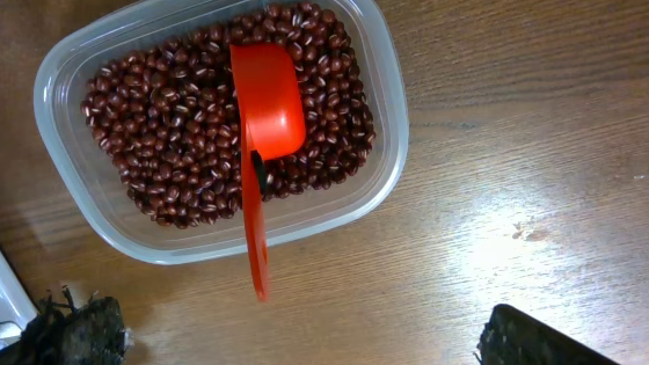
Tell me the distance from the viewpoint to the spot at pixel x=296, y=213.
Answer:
Roughly 0.19 meters.
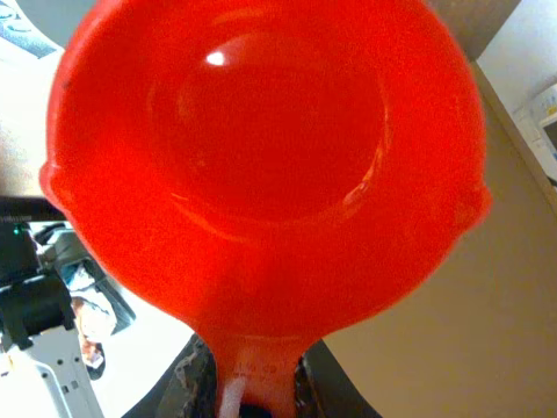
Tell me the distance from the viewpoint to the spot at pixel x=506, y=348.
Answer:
Roughly 0.78 meters.
